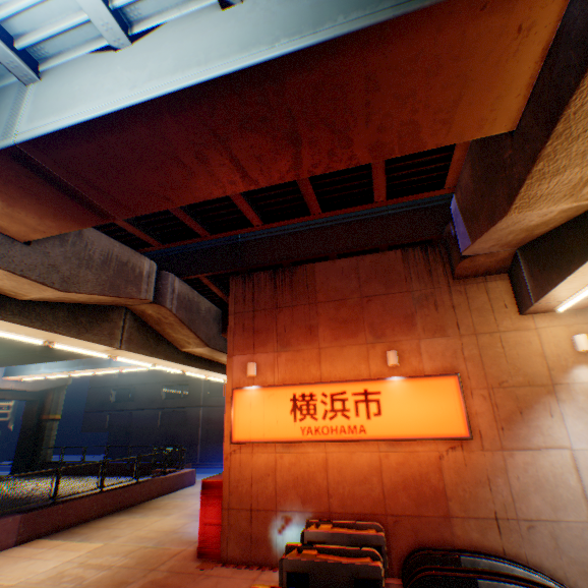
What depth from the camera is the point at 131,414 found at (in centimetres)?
3940

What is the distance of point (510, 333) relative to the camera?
901 cm

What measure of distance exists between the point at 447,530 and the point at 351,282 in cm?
709

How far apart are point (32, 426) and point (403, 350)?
34.4 meters

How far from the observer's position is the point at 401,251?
10693mm

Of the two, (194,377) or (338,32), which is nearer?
(338,32)

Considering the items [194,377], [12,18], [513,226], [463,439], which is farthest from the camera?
[194,377]

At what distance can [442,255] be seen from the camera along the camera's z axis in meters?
10.3

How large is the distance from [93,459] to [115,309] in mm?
41537

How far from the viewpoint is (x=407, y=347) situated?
31.6 feet

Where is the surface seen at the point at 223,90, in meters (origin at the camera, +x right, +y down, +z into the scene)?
(-0.90, -2.60, 4.20)

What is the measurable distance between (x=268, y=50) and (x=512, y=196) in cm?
419

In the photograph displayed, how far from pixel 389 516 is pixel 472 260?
7.20 meters

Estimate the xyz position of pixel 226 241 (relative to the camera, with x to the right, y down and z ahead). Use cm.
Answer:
(-268, -206, 1292)

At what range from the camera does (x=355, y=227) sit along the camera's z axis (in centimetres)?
1156

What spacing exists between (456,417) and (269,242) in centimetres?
829

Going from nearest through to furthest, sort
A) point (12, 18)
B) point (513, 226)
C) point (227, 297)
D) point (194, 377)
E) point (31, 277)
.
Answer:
point (12, 18), point (513, 226), point (31, 277), point (227, 297), point (194, 377)

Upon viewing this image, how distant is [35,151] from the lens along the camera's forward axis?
4983 millimetres

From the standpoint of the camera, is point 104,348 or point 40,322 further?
point 104,348

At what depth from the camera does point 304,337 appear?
34.8 feet

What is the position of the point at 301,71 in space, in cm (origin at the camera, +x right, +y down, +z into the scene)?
(9, -270, 402)

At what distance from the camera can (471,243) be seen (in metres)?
7.58

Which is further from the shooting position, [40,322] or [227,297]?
[227,297]
